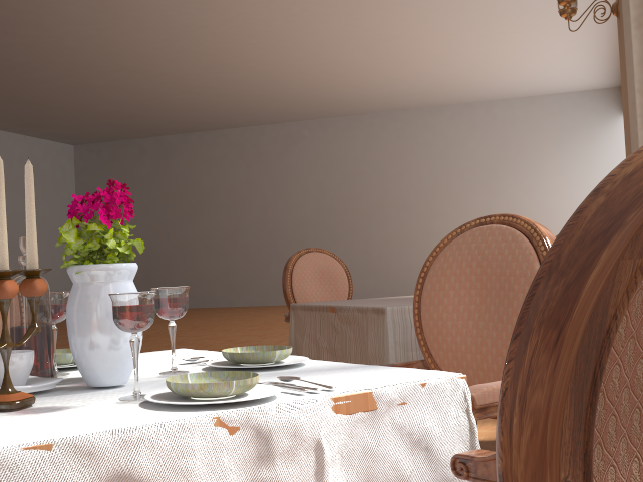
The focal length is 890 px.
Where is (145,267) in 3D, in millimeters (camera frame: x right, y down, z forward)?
(-4077, 607, 20432)

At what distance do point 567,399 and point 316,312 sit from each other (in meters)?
3.20

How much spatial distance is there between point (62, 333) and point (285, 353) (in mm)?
12393

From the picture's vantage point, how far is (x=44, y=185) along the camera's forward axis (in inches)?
778

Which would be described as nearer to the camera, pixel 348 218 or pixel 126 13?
pixel 126 13

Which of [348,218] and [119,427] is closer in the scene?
[119,427]

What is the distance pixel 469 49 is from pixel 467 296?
40.4ft

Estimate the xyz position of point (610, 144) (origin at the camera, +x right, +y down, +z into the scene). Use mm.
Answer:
(5563, -1864, 17660)

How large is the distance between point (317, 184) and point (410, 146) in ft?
7.09

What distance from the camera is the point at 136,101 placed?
634 inches

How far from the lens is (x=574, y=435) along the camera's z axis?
0.50 metres

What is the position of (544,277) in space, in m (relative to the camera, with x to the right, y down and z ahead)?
(0.13, 0.02, 0.52)

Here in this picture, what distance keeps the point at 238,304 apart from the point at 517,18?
9927mm

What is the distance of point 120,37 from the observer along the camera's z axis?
11.7 m

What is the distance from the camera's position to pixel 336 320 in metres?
3.54

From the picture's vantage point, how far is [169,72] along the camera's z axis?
13926 millimetres

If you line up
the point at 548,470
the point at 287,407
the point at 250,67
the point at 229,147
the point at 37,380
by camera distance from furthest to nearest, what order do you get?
the point at 229,147 > the point at 250,67 > the point at 37,380 > the point at 287,407 > the point at 548,470

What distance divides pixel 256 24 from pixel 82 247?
35.0ft

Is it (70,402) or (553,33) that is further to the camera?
(553,33)

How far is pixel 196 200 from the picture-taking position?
2011 centimetres

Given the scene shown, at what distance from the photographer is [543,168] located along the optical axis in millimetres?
17999

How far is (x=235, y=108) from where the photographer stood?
17.4m

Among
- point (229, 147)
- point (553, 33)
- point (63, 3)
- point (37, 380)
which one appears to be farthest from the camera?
point (229, 147)
